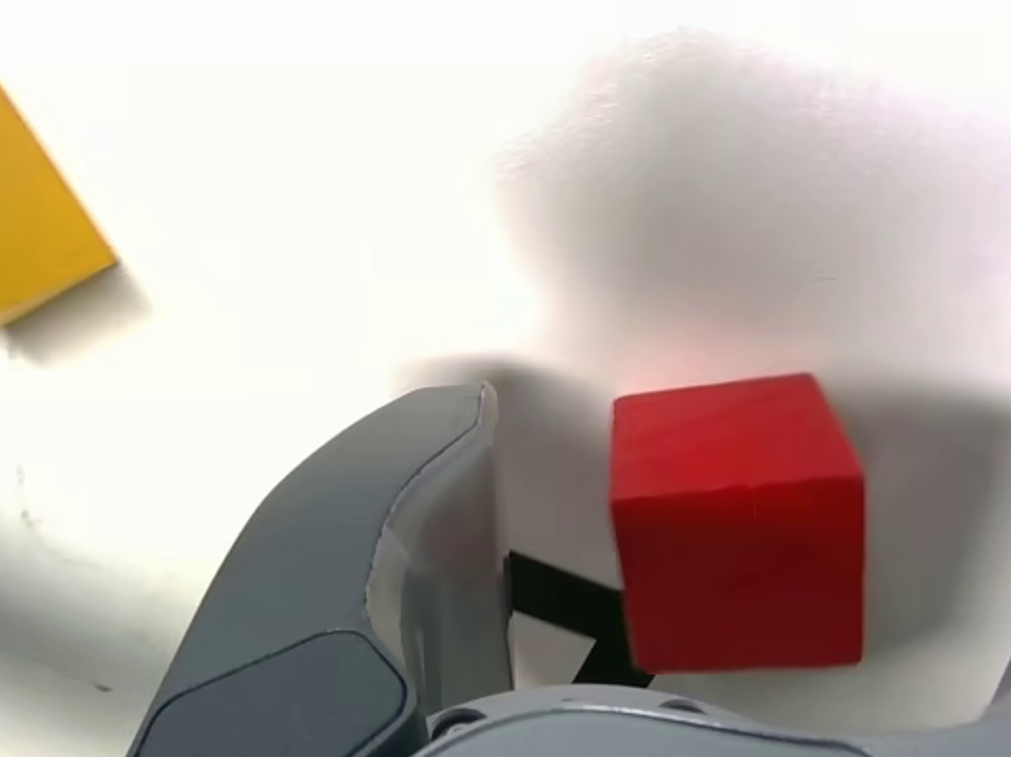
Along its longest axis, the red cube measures 2 inches.
